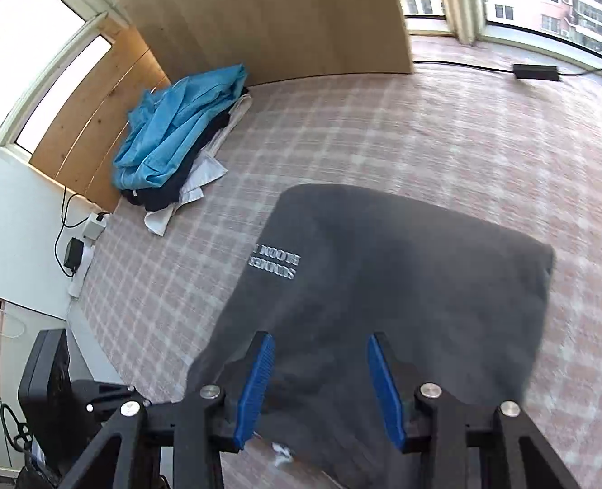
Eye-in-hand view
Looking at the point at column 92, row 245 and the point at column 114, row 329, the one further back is the point at column 92, row 245.
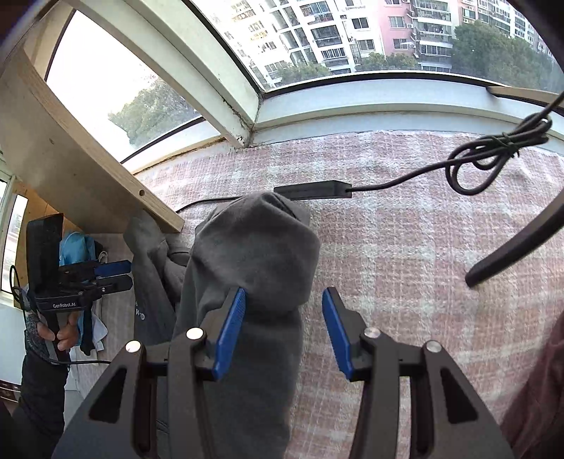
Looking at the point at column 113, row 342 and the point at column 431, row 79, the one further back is the point at column 113, row 342.
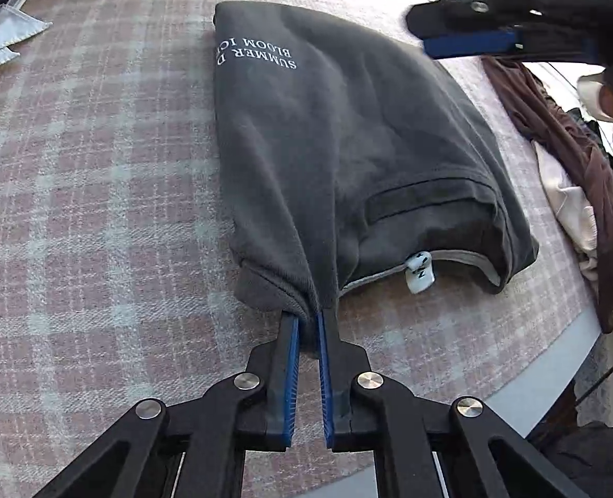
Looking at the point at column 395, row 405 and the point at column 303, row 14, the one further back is the point at column 303, row 14.
